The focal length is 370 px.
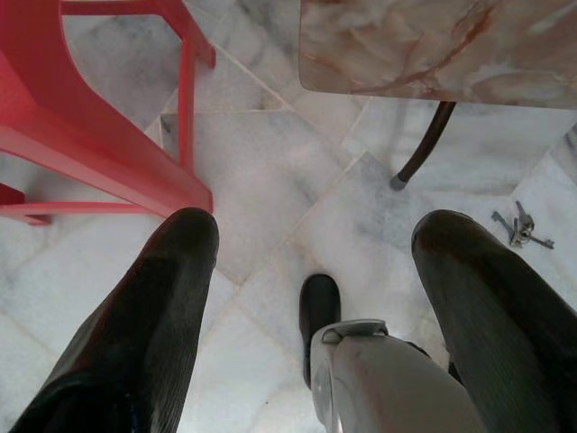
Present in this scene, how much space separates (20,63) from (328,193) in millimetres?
489

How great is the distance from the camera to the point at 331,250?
0.653 metres

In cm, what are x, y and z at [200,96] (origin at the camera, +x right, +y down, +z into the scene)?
(-17.1, -22.0, 68.0)

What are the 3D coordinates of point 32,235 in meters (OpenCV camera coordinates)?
(-0.468, 0.038, 0.652)

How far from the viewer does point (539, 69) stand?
13.64 inches

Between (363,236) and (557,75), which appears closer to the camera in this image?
(557,75)

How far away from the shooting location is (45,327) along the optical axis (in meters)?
0.637

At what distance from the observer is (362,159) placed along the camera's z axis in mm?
670

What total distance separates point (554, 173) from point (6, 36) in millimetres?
802

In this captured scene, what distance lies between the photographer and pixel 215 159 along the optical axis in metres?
0.668

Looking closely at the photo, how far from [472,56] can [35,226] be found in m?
0.725

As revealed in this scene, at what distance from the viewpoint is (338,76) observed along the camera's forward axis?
0.391 m

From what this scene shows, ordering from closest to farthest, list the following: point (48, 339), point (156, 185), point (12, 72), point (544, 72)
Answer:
point (12, 72) → point (544, 72) → point (156, 185) → point (48, 339)

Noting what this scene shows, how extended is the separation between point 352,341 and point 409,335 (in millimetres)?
372

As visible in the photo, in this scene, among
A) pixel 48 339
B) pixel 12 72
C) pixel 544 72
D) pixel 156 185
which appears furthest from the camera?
pixel 48 339

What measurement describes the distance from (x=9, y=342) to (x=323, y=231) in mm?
584

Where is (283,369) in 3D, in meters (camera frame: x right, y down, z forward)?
(-0.015, 0.267, 0.631)

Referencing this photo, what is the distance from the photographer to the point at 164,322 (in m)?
0.061

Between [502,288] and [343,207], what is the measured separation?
59.5 centimetres

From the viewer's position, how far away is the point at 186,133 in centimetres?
54.9

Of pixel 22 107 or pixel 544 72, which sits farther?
pixel 544 72

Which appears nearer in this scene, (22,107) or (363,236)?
(22,107)

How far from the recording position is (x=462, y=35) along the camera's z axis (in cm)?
30.8
